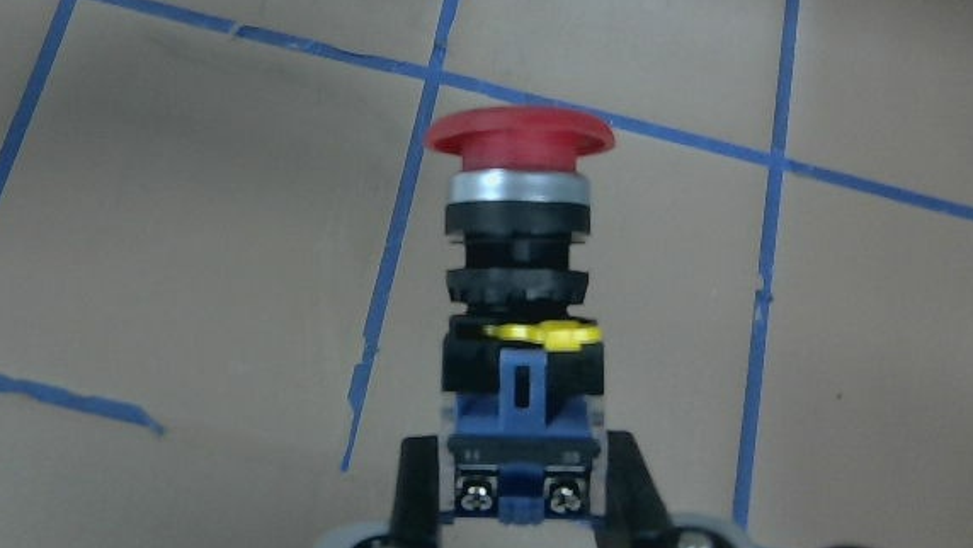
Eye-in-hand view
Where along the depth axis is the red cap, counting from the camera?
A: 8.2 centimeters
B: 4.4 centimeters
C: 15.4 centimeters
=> C
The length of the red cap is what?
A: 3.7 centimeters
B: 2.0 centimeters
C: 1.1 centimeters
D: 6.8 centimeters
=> A
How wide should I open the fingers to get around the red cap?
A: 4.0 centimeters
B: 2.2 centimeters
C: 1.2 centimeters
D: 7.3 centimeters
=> C
